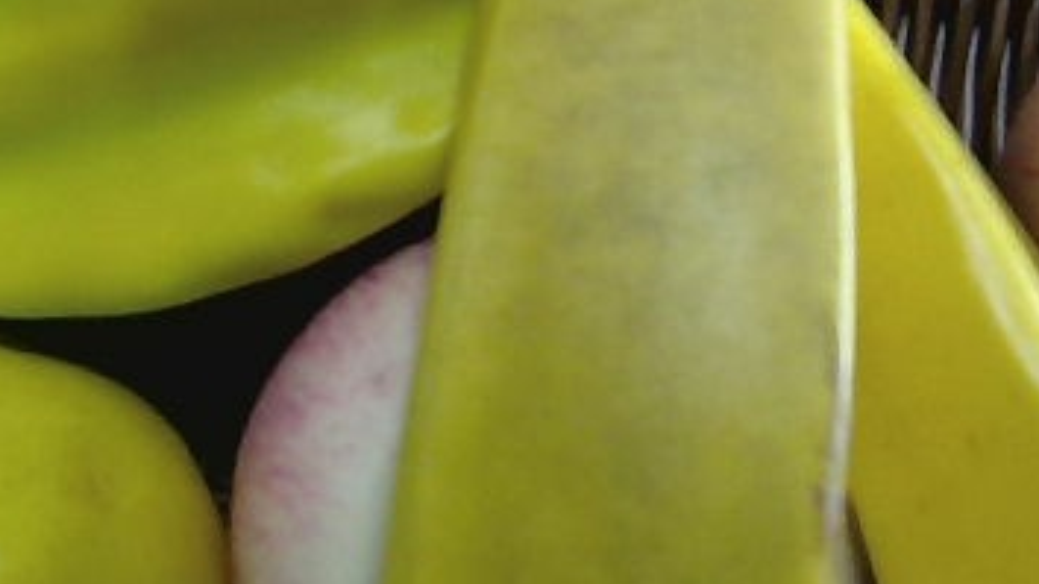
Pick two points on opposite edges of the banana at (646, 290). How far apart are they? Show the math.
Actual size ≈ 2.9 cm
Opposite edges: (435, 276), (848, 305)
Size in pixels = √((848 - 435)² + (305 - 276)²) = 414 px
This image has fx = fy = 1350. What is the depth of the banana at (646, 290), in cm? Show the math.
Depth = focal length · actual size / size in pixels = 1350 · 2.9 / 414 = 9.5 cm
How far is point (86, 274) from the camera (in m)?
0.17
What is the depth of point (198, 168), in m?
0.16
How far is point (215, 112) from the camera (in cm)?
16.3
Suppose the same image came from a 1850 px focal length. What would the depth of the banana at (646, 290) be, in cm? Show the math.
Depth = focal length · actual size / size in pixels = 1850 · 2.9 / 414 = 13.0 cm
